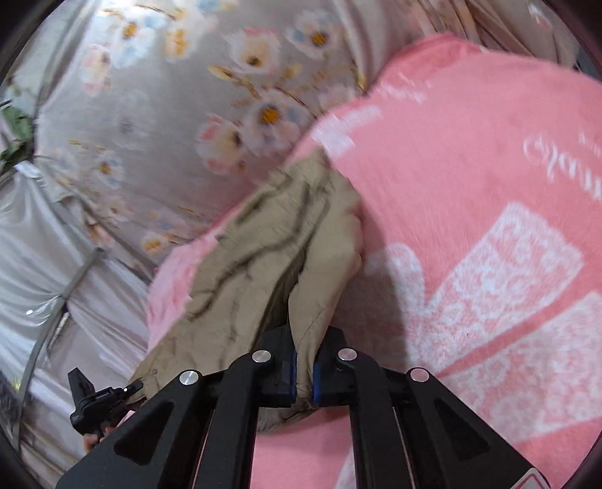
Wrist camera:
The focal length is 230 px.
**Between the spot at pixel (297,345) and the spot at pixel (123,229), how much farther out is the latter? Roughly is fine.**
71 centimeters.

**Between the spot at pixel (164,104) and the spot at pixel (234,199), how much farther out is the latter? Roughly is fine.**
31 centimeters.

**Between the spot at pixel (327,64) and the spot at pixel (138,349), how much farther out is the latter? Roughly is fine.**
19 centimeters.

**how far between the spot at pixel (297,345) and the spot at pixel (327,64)
Roughly is fine.**
74 centimeters.

**Range to the spot at pixel (411,279)? Roughly is fine.**
20 centimeters.

